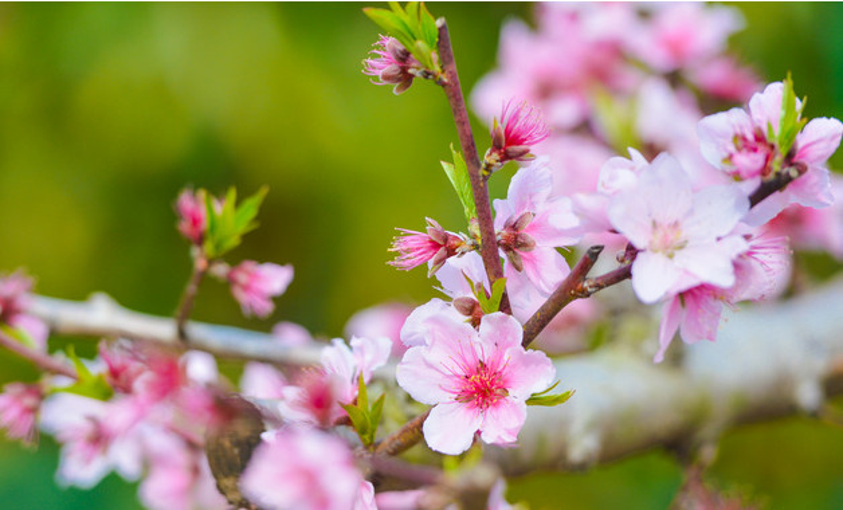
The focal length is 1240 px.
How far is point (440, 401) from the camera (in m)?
0.307
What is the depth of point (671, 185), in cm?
28.9
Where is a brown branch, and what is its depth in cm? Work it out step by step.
Location: (471, 160)
Edge pixels: (439, 20), (509, 313)
Size in the image = √((509 - 439)² + (313 - 20)²) = 301 px
Real size ≈ 7.2 cm
Depth = focal length · real size / size in the image = 1240 · 7.2 / 301 = 29.7 cm
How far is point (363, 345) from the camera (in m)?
0.331
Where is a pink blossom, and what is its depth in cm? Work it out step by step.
Location: (473, 381)
Edge pixels: (423, 403), (540, 352)
Size in the image = √((540 - 423)² + (403 - 352)²) = 128 px
Real size ≈ 3.1 cm
Depth = focal length · real size / size in the image = 1240 · 3.1 / 128 = 30.0 cm
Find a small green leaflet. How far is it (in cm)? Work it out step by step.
Location: (789, 117)
Edge pixels: (785, 156), (789, 74)
Size in the image = √((789 - 785)² + (156 - 74)²) = 82 px
Real size ≈ 2.0 cm
Depth = focal length · real size / size in the image = 1240 · 2.0 / 82 = 30.2 cm
